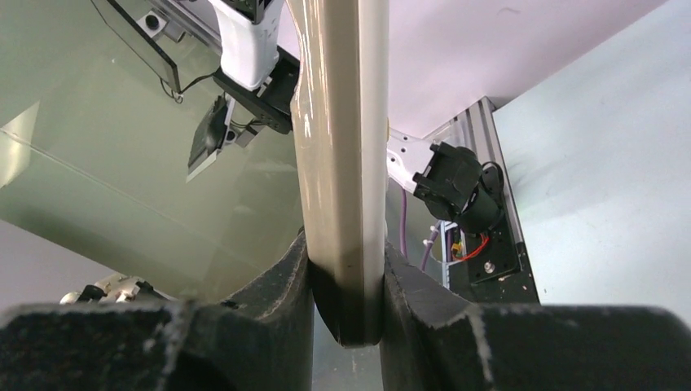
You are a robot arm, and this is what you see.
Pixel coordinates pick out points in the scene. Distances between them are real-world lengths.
distance point (x=341, y=307) and point (x=369, y=116)
Roughly is fine. Say it as you would aloud.
Fifty-six millimetres
How far from the camera would you say point (x=28, y=54) is? Roughly is fine. Say it as you would aloud.
One thousand one hundred thirty-two millimetres
From the camera, how far is point (x=341, y=307)? Roughly is fine. Say it as you would aloud.
One hundred two millimetres
Estimate the distance between the camera and point (x=110, y=59). Roughly is fine. Say it as you would aloud.
One thousand one hundred fifty-five millimetres
What's the distance from my viewpoint to point (x=574, y=142)? Roughly is fine. Say it as you would aloud.
Four hundred eighty-nine millimetres
What's the camera's distance to point (x=369, y=116)? Roughly is fine. Say it as you would aloud.
Eighty millimetres
What distance separates point (x=273, y=199) from the camera? Roughly is fine. Say it as you would aloud.
One thousand five hundred thirty-seven millimetres
Measure the straight-line distance from point (x=110, y=59) to point (x=28, y=54). Roughly is fine. Say it as you would aloud.
Two hundred forty-nine millimetres
